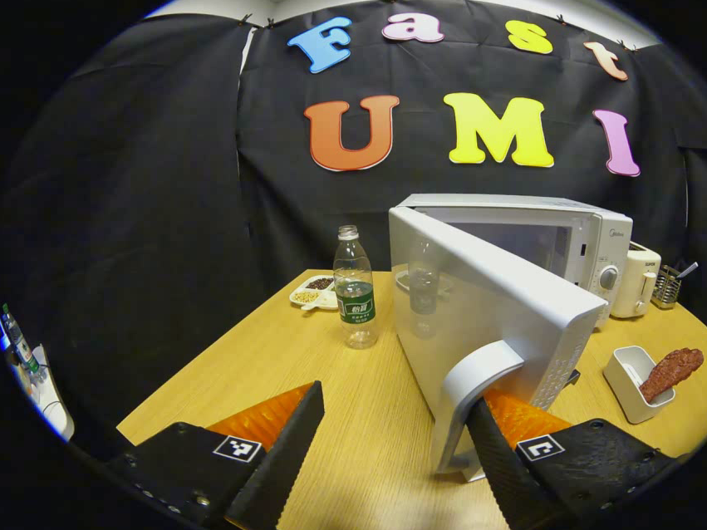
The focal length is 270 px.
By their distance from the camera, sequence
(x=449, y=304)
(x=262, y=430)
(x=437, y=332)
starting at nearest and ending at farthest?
(x=262, y=430)
(x=449, y=304)
(x=437, y=332)

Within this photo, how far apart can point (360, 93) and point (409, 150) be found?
0.289 metres

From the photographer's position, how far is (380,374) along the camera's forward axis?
34.9 centimetres

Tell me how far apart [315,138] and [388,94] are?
0.285 m

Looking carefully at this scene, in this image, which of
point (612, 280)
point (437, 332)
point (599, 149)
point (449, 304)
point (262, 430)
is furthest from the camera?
point (599, 149)

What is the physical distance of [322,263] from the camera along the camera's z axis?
2.855ft

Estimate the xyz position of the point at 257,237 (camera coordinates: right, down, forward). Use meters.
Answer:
(-0.336, -0.110, 0.882)

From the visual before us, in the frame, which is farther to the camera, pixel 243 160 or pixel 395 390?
pixel 243 160

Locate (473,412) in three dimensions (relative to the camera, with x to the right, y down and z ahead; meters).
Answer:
(0.056, 0.083, 0.102)

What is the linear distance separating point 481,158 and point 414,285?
0.632 m

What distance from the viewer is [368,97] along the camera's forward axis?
0.692 m

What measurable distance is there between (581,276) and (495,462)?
1.366ft

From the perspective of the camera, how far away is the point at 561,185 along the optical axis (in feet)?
1.971

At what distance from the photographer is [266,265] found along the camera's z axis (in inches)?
35.94

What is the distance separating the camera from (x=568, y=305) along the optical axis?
8.2cm

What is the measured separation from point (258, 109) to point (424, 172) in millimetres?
646

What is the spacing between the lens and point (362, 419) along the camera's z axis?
26.8cm

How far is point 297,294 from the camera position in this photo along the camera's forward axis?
2.060ft

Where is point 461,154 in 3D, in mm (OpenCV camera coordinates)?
(309, -379, 682)

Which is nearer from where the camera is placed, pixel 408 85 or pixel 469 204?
pixel 469 204

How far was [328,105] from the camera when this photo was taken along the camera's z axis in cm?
72.1

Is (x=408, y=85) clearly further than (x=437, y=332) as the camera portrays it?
Yes

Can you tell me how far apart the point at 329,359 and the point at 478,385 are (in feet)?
1.083
